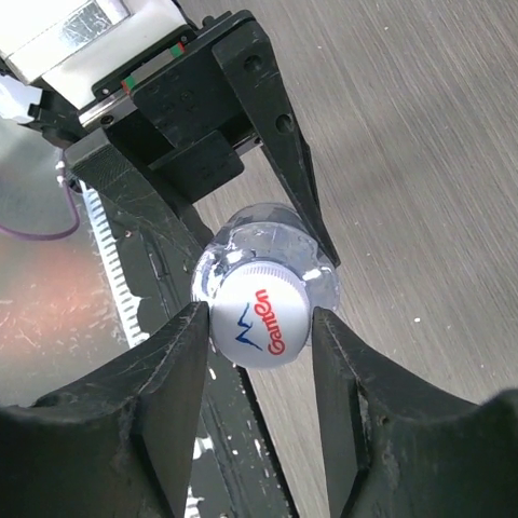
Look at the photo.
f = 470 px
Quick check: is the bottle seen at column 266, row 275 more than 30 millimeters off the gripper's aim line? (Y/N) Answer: N
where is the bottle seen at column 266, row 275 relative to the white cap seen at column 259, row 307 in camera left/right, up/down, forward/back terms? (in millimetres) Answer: 2 millimeters right; 10 millimeters up; 2 millimeters back
